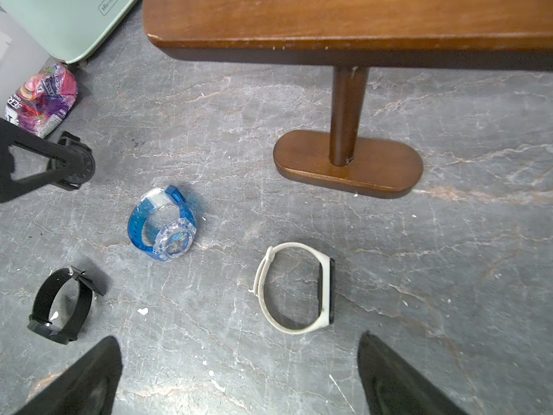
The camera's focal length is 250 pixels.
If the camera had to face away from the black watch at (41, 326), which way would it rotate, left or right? right
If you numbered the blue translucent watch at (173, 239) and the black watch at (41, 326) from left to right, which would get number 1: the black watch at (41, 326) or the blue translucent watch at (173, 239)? the black watch
